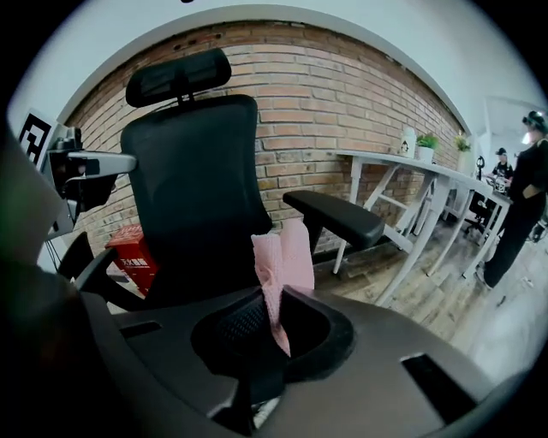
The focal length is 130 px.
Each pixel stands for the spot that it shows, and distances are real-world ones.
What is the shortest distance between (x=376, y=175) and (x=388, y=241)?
743mm

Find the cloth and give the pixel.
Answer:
[282, 256]

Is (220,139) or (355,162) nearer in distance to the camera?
(220,139)

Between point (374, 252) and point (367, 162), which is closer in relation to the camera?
point (367, 162)

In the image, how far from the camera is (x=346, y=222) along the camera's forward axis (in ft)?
0.566

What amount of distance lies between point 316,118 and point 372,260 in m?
1.089

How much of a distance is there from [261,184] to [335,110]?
1.832 ft

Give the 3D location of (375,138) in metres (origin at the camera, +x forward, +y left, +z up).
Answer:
(0.626, -0.621, 0.508)

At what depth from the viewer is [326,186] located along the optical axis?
705mm

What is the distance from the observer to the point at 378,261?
87.3 cm

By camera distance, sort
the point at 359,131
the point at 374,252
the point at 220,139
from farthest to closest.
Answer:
the point at 374,252 > the point at 359,131 > the point at 220,139

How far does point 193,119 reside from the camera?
36.4cm

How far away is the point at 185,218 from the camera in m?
0.411

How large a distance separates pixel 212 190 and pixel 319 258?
0.850 metres

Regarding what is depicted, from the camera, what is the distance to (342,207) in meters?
0.221

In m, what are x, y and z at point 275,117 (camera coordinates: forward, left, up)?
(0.507, 0.010, 0.463)

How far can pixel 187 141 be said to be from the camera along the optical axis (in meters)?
0.378

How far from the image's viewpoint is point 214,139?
40.5cm
